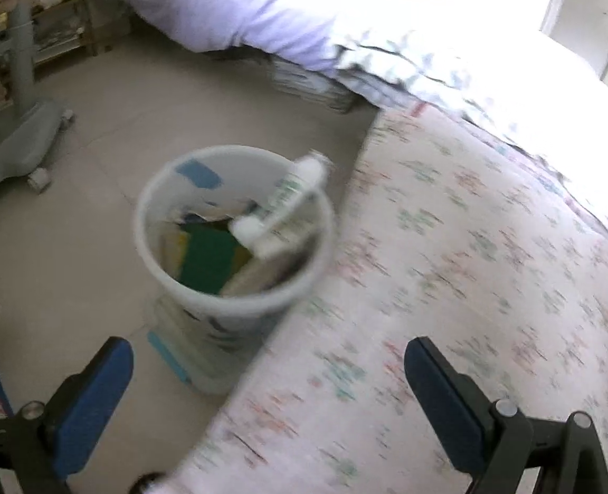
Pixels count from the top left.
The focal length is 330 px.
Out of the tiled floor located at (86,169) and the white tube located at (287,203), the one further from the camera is the tiled floor.
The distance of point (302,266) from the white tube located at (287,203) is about 5.9 cm.
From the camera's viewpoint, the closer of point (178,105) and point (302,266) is point (302,266).
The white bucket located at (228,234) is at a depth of 30.8 cm.
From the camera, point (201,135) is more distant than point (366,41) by 33.5 cm.
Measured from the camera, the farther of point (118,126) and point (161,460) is point (118,126).
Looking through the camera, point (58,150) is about 70.4 cm away.
